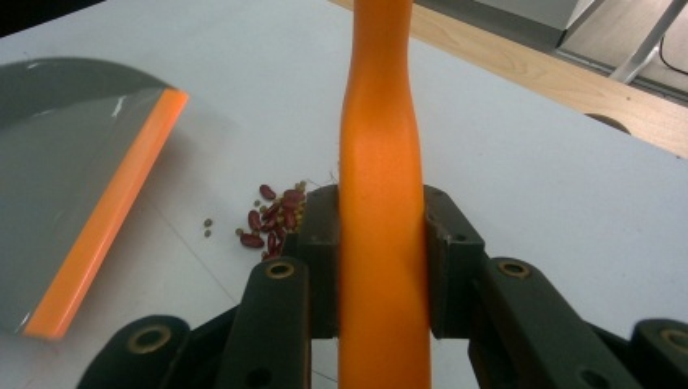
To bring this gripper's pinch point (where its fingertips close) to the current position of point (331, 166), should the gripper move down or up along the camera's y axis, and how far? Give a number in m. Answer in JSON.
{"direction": "up", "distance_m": 0.028}

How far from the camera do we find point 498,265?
0.237ft

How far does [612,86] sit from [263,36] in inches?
14.25

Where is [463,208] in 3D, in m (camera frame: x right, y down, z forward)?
(0.083, 0.010, 0.243)

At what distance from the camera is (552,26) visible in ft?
4.818

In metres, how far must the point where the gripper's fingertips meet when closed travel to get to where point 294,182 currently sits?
0.155

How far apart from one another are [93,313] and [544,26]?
180.5cm

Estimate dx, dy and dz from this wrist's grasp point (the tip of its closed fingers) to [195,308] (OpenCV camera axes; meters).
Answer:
(-0.095, 0.061, 0.093)

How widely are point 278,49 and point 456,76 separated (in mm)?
181

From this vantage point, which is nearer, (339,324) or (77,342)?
(339,324)

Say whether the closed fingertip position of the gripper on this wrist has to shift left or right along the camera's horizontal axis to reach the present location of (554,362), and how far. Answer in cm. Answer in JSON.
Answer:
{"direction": "right", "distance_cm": 2.0}

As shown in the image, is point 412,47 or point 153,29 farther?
point 153,29

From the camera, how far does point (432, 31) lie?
1.353 feet

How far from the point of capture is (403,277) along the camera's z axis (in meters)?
0.083

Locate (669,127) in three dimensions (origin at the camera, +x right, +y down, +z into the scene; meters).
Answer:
(0.291, -0.060, 0.313)

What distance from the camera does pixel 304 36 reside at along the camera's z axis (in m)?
0.378

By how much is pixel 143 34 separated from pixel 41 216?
0.247m

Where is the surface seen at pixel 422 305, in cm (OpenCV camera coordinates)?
(1.8, 2.6, 8.2)

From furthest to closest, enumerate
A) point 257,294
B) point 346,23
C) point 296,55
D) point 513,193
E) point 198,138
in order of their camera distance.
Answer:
point 346,23 → point 296,55 → point 198,138 → point 513,193 → point 257,294

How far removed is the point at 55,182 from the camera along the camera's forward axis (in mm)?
243

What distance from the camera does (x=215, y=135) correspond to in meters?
0.291

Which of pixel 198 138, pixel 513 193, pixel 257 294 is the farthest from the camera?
pixel 198 138

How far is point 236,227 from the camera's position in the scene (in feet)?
0.781

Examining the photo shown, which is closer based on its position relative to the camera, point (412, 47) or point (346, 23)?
point (412, 47)

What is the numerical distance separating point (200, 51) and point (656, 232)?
0.417 metres

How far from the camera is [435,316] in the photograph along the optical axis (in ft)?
0.263

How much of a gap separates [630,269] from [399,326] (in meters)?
0.211
